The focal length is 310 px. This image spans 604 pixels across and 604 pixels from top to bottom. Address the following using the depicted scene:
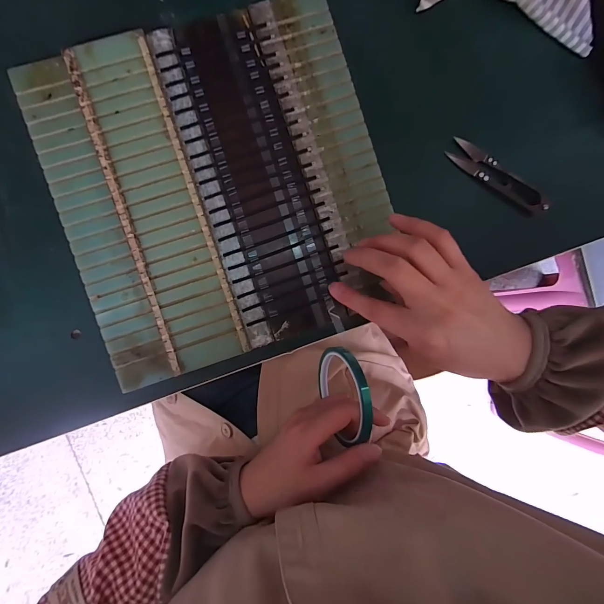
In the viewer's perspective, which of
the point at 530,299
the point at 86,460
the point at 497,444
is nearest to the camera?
the point at 530,299

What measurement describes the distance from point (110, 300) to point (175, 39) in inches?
8.63

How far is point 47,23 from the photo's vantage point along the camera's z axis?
0.852 ft

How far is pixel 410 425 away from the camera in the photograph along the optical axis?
1.198 feet

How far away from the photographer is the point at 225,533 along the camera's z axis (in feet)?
0.789

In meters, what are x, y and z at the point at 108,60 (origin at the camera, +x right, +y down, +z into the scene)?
(-0.153, -0.191, 0.246)

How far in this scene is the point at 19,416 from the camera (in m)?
0.254

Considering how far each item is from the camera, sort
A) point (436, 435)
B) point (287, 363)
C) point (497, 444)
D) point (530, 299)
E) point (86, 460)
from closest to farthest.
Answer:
point (287, 363)
point (530, 299)
point (86, 460)
point (497, 444)
point (436, 435)

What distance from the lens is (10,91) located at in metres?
0.248

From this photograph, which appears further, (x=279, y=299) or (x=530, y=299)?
(x=530, y=299)

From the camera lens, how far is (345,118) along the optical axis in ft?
0.868

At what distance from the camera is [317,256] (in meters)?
0.264

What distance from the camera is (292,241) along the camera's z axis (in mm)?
263

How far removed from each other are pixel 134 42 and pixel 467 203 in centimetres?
34.7

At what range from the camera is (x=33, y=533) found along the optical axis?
37.32 inches

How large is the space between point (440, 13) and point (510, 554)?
39.3cm

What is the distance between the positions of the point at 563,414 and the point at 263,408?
11.01 inches

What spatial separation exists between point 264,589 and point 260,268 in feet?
0.688

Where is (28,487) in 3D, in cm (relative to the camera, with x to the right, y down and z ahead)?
(-83.3, 56.5, 94.6)

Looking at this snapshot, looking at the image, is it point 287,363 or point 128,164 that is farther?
point 287,363

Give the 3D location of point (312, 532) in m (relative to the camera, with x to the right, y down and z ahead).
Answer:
(0.006, 0.140, 0.188)

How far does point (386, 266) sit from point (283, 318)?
0.329 ft

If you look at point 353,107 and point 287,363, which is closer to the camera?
point 353,107
